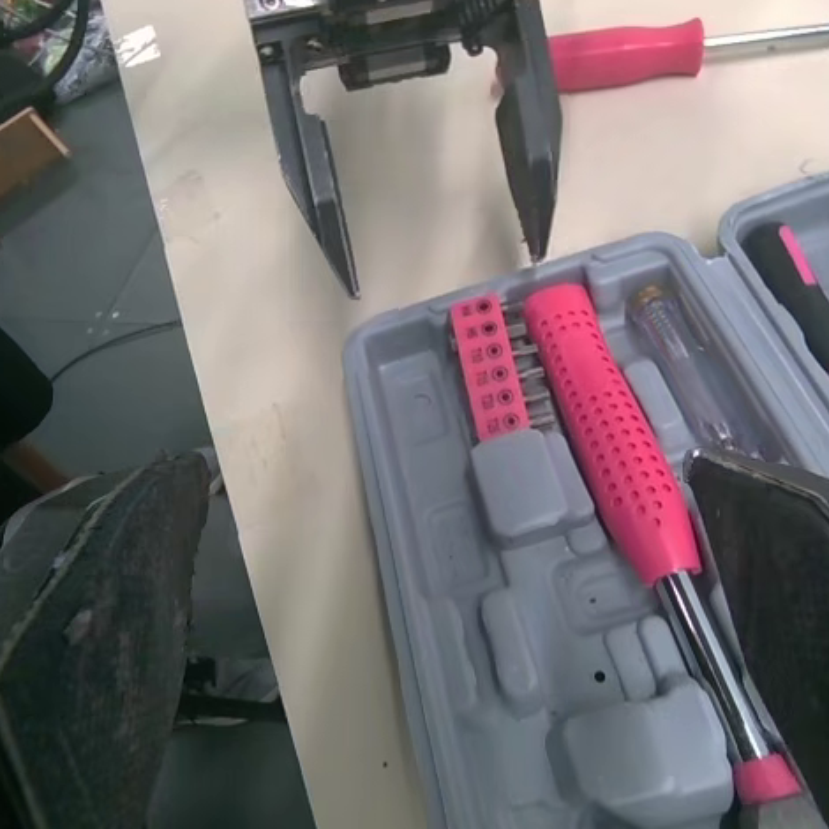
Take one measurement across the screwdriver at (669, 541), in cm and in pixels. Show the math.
True size ≈ 1.8 cm
Edges: (629, 560), (691, 531)
Size in pixels = sqrt((691 - 629)^2 + (560 - 531)^2) = 68 px
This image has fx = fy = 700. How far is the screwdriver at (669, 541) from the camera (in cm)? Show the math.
Depth = focal length * true size / size in pixels = 700 * 1.8 / 68 = 18.5 cm
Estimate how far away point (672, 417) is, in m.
0.204
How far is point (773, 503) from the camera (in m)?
0.078
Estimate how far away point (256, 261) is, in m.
0.317
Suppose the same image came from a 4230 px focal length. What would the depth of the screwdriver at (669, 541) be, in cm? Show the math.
Depth = focal length * true size / size in pixels = 4230 * 1.8 / 68 = 112.0 cm
